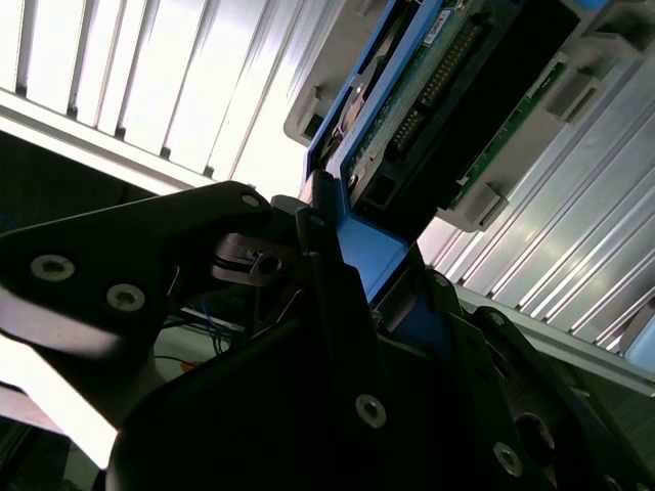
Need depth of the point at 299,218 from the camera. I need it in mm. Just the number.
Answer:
115
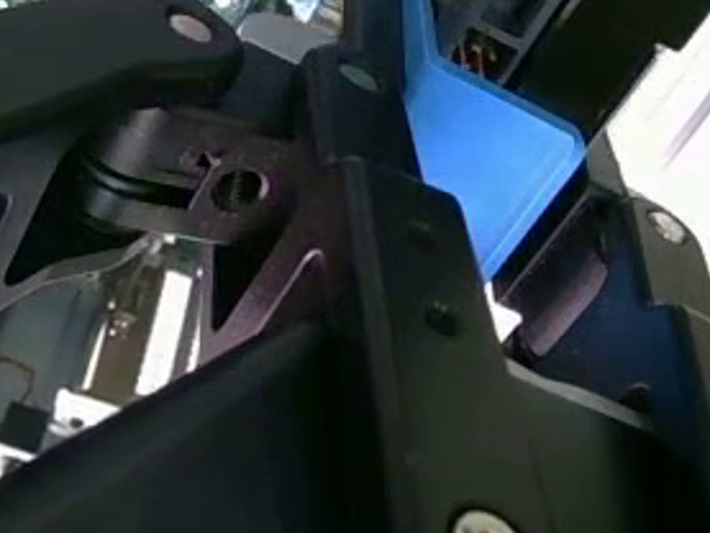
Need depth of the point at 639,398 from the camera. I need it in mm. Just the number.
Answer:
105
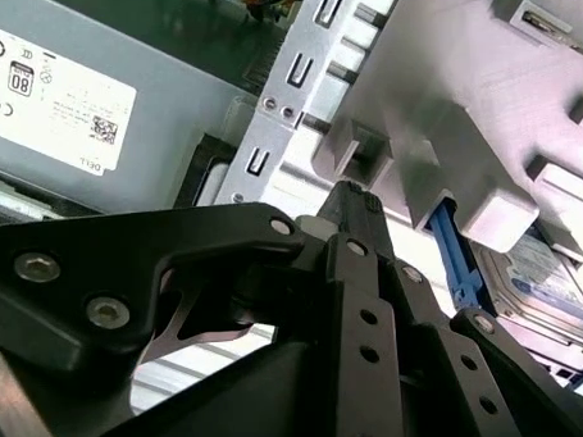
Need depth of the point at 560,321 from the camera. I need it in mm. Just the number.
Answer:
263
